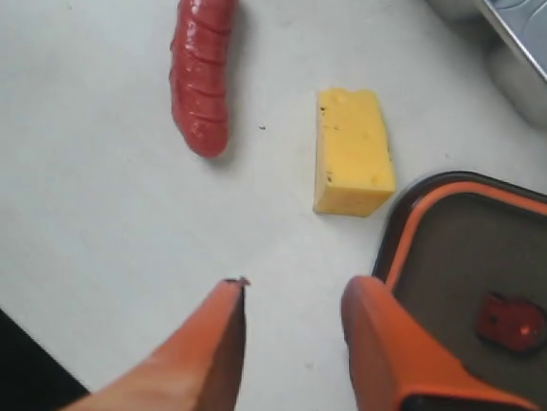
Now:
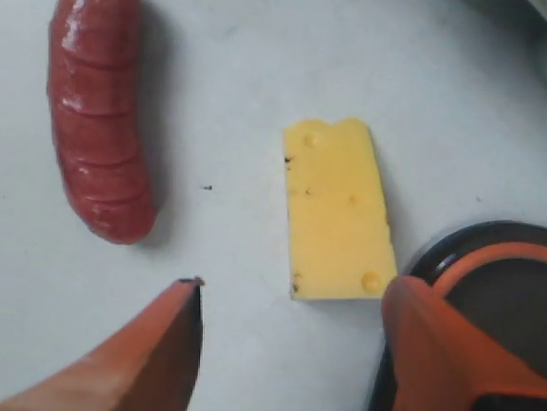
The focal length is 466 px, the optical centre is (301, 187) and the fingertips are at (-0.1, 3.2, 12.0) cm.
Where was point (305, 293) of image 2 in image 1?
[336, 182]
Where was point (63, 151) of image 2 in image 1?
[180, 81]
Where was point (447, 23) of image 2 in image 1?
[430, 35]
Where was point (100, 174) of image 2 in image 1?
[201, 98]
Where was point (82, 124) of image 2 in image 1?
[195, 64]
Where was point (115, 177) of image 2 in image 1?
[210, 103]
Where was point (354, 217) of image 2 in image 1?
[366, 146]
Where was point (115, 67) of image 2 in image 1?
[219, 32]
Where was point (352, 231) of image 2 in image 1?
[365, 152]
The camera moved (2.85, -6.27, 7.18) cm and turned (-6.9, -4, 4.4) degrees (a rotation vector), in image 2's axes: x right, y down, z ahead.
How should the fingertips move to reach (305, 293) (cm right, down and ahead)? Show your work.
Match in image 1: (336, 182)
Lens distortion: small
Corrected for the turn = (336, 182) rotated by (6.9, 4, -4.4) degrees = (367, 121)
Shift in y = 121 - 293 = -172 px
Pixels from centre = 121 - 187 = -66 px
Depth = (focal length · move down - pixels from centre · move ahead) / shift = (466 · (-6.27) - (-66) · 7.18) / (-172) = (-2921.82 - (-473.88)) / (-172) = -2447.94 / (-172) = 14.2 cm
Right of the camera = (x - centre x) · depth / focal length = (305 - 301) · 14.2 / 466 = 0.1 cm
Down from the camera = (y - centre y) · depth / focal length = (293 - 187) · 14.2 / 466 = 3.2 cm
Offset = (right, down, depth) - fingertips = (0.1, 3.2, 14.2) - (-0.1, 3.2, 12.0) = (0.2, 0.0, 2.2) cm
If I closed now, would that point be between the fingertips? no
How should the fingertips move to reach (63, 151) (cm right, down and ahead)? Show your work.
Match in image 1: (180, 81)
Lens distortion: small
Corrected for the turn = (180, 81) rotated by (6.9, 4, -4.4) degrees = (201, 31)
Shift in x = 201 - 63 = 138 px
Pixels from centre = 201 - 301 = -100 px
Depth = (focal length · move right - pixels from centre · move ahead) / shift = (466 · 2.85 - (-100) · 7.18) / 138 = (1328.1 - (-718)) / 138 = 2046.1 / 138 = 14.8 cm
Right of the camera = (x - centre x) · depth / focal length = (63 - 301) · 14.8 / 466 = -7.6 cm
Down from the camera = (y - centre y) · depth / focal length = (151 - 187) · 14.8 / 466 = -1.1 cm
Offset = (right, down, depth) - fingertips = (-7.6, -1.1, 14.8) - (-0.1, 3.2, 12.0) = (-7.5, -4.3, 2.8) cm
If I closed now, would that point be between the fingertips? no
